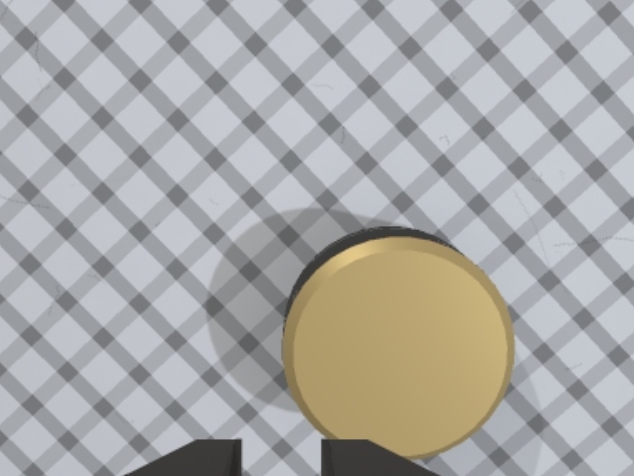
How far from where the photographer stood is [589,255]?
11.06 inches

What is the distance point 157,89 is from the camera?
26.5 centimetres

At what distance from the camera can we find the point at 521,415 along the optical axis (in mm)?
292

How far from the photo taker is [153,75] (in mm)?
264

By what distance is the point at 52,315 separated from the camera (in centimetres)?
27.9

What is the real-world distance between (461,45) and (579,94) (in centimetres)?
5.0

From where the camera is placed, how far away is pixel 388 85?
26.8cm

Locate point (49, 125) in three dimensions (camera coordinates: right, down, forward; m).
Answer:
(-0.108, -0.045, 0.266)

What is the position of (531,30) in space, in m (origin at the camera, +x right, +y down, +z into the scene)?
(0.083, -0.081, 0.266)

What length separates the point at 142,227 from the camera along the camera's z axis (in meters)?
0.27

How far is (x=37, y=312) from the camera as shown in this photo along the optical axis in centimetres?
27.9

